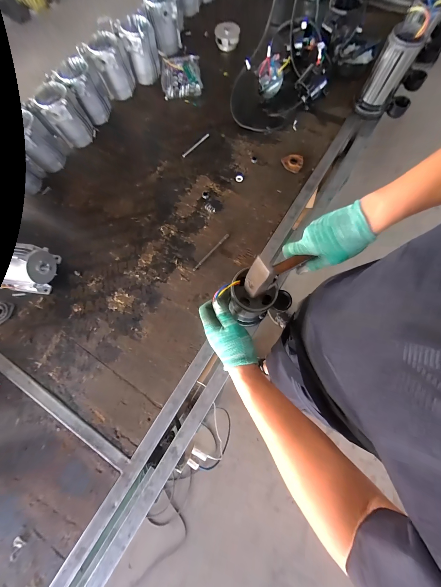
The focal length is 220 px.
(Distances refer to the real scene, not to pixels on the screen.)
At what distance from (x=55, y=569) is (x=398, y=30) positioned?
5.070ft

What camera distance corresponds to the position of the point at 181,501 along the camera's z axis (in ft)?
3.68

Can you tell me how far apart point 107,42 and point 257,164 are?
0.62 metres

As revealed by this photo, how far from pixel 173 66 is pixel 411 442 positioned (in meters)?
1.18

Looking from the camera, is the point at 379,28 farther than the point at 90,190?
Yes

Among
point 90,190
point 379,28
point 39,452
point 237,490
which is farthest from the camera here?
point 237,490

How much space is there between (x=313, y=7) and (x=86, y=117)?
3.418 feet

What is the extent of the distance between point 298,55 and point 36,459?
58.48 inches

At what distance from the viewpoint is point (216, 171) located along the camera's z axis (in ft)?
2.35

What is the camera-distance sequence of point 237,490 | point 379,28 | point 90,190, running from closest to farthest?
point 90,190 → point 379,28 → point 237,490

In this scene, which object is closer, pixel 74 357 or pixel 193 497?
pixel 74 357

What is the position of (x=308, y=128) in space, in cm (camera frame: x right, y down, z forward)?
(29.4, -55.6, 72.8)

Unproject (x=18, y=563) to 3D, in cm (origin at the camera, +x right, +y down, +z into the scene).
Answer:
(-44.2, 59.0, 47.3)

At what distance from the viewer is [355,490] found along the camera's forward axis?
0.26 metres

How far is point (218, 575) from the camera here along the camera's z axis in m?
1.02

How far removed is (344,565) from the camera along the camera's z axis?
234mm

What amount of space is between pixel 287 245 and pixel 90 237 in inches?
23.70

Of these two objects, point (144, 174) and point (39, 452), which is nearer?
point (39, 452)

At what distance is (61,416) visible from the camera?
1.759ft

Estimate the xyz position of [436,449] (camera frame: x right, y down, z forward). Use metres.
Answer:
(0.151, 0.110, 0.152)

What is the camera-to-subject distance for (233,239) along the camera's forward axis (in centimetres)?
65.2

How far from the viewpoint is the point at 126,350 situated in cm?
57.8

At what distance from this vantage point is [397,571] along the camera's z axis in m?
0.18
